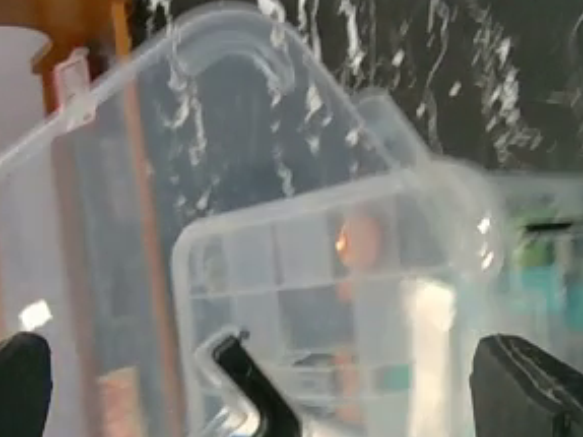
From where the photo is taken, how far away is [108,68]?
28.84 inches

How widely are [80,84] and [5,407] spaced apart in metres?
0.671

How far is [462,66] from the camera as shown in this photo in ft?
1.421

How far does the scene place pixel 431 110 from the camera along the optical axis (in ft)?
1.480

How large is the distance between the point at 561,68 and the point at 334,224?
14.3 centimetres

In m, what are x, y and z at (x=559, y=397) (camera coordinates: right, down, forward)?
(0.036, 0.024, 0.105)

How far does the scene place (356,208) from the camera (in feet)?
1.065

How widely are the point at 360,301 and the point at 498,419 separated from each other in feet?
0.654

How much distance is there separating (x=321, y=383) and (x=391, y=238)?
0.078 meters

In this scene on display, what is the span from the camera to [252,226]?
0.383 m

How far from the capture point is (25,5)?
26.61 inches

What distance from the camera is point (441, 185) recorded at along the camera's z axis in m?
0.285

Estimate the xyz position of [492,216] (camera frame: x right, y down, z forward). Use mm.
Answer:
(69, -1, 274)

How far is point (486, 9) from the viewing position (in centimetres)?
42.0

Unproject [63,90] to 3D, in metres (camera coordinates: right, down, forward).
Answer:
(-0.217, -0.121, 0.771)

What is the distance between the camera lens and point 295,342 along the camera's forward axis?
36.2 centimetres
